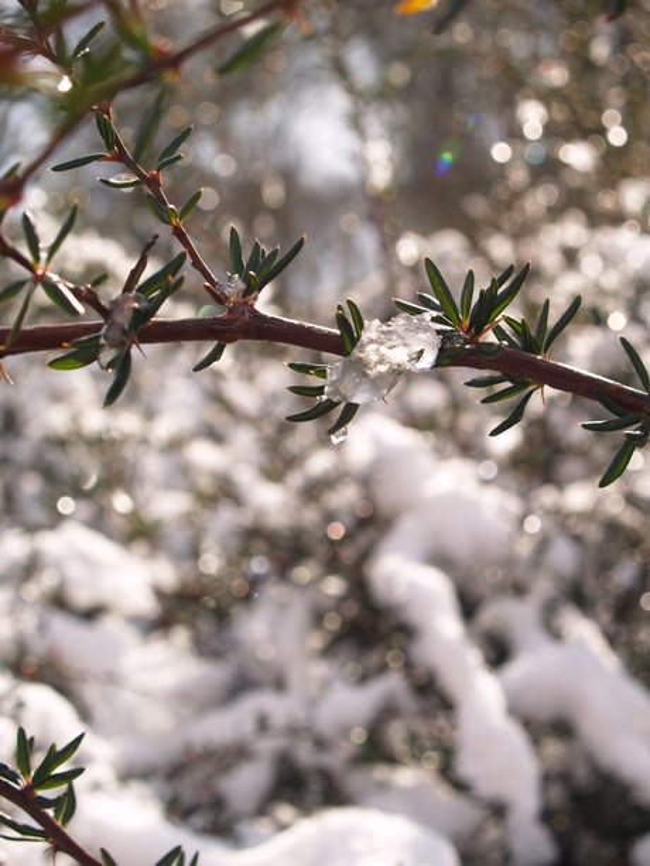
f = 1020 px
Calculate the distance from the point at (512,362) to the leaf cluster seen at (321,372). The 3D distance between the point at (512,362) and the leaf cluster seen at (321,372) comes to 48 mm.
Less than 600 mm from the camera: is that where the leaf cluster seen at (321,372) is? yes
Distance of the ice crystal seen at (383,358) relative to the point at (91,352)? The Euclidean distance from the point at (91,352) to the ice crystal seen at (383,358) measures 68 mm.
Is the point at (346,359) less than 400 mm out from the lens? yes
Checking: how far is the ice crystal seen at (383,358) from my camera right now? Measured from the camera, the ice crystal seen at (383,358) is 244 mm away.
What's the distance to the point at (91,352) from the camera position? The point at (91,352) has a depth from the camera of 226 mm.
